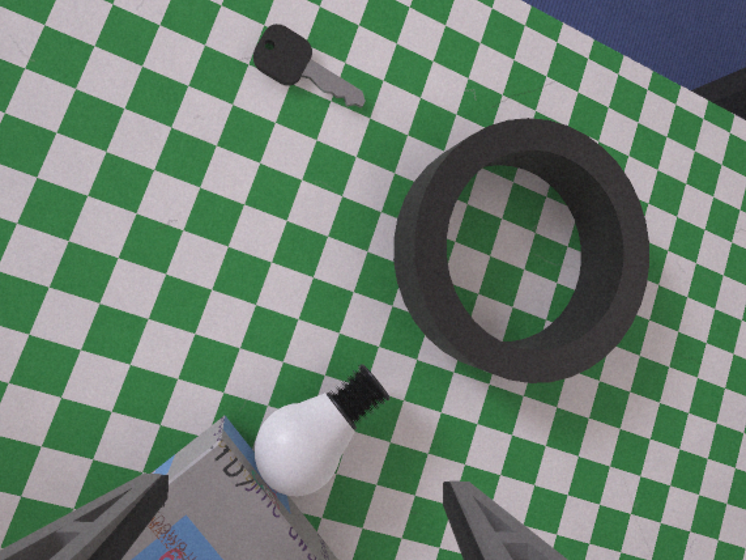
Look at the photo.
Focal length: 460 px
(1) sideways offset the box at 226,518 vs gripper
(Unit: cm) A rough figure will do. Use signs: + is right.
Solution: -3
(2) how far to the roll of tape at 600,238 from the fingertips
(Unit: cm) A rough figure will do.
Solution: 16
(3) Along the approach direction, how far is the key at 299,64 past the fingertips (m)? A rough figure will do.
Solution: 0.06
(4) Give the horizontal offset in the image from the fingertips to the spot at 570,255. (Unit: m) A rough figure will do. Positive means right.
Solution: +0.11
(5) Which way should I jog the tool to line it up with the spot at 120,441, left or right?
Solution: left
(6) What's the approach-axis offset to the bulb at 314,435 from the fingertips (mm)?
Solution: 34
